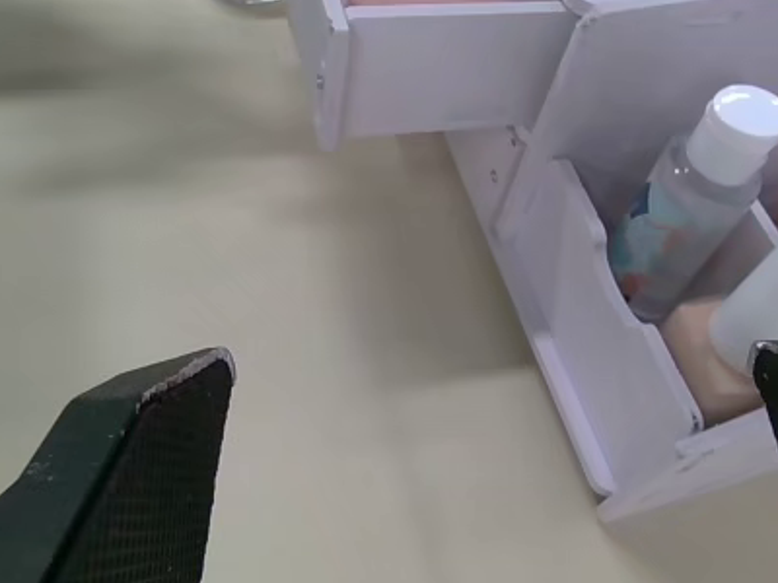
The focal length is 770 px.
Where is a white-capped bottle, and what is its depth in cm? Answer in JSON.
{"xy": [705, 185], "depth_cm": 22.2}
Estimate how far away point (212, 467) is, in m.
0.091
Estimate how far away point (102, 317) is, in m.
0.265
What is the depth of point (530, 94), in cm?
24.0
